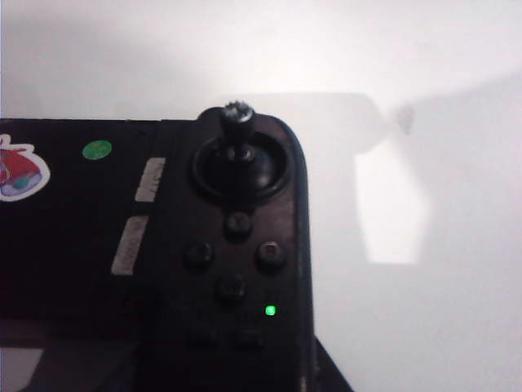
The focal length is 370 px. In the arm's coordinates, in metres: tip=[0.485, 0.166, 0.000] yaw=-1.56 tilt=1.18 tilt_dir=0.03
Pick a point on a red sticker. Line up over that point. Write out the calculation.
Red sticker: at (24, 171)
Spot straight below the gripper: (231, 339)
Offset right in the picture ≈ -0.071 m
Offset up in the picture ≈ 0.050 m
Picture right, in the arm's axes = (cos(yaw), sin(yaw)) = (cos(-1.56), sin(-1.56)) = (0.011, -1.000)
Picture up, in the arm's axes = (-sin(yaw), cos(yaw)) = (1.000, 0.011)
Move = offset right · picture right + offset up · picture up = -0.071 · (0.011, -1.000) + 0.050 · (1.000, 0.011) = (0.049, 0.072) m
Goal = tip + move = (0.485, 0.166) + (0.049, 0.072) = (0.534, 0.238) m
Distance to move = √(0.049² + 0.072²) = 0.087 m
Lined up already (within 0.02 m)? 0.087 ≥ 0.02, so no
